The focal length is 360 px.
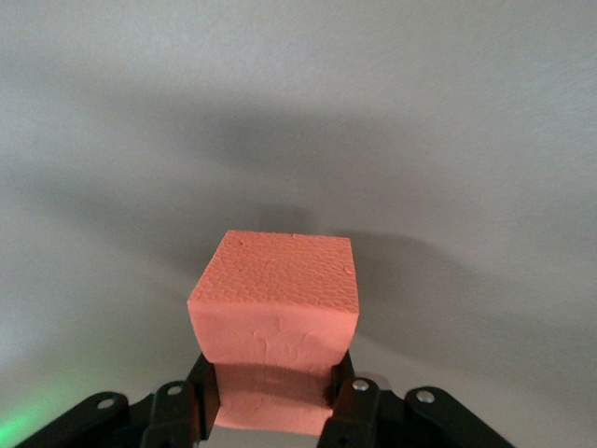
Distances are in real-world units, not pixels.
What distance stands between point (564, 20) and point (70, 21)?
1.023 feet

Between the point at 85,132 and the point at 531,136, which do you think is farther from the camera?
the point at 85,132

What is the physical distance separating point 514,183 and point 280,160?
0.14 m

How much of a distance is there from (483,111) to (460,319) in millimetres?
124

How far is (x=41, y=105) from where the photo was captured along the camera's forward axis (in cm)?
29.2

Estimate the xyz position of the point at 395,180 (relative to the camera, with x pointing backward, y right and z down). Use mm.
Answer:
(-216, 57, -27)

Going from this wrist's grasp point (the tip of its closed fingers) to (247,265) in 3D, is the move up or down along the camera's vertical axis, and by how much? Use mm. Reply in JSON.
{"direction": "up", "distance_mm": 44}

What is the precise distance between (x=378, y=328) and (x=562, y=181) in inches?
5.40

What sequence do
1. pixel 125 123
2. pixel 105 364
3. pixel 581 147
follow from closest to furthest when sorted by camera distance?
pixel 581 147 < pixel 125 123 < pixel 105 364

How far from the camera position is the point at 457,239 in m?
0.21

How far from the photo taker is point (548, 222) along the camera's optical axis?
0.633ft

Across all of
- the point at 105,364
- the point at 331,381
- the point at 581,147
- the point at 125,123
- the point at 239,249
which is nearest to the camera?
the point at 331,381

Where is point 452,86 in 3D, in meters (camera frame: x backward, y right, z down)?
(-0.193, 0.082, -0.075)

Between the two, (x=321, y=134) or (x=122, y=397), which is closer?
(x=122, y=397)

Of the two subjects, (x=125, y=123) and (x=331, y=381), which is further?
(x=125, y=123)

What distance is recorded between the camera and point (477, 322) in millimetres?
220

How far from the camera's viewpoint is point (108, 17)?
25.0 cm

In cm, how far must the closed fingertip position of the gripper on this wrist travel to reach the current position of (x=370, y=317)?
9.9

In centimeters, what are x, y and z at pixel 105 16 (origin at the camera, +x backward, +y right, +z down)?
(-25.0, -13.6, -14.6)

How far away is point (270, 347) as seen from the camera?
13.1 cm

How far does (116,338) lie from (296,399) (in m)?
0.26

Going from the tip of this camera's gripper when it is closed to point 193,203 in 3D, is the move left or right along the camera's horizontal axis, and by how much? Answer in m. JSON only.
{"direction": "left", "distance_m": 0.068}

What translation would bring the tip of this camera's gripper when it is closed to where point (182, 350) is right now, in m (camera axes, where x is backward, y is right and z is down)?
(-0.144, -0.091, 0.047)

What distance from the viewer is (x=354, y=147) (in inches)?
8.63

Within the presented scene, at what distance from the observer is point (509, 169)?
193mm

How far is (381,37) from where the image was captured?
199mm

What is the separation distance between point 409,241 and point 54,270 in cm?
32.2
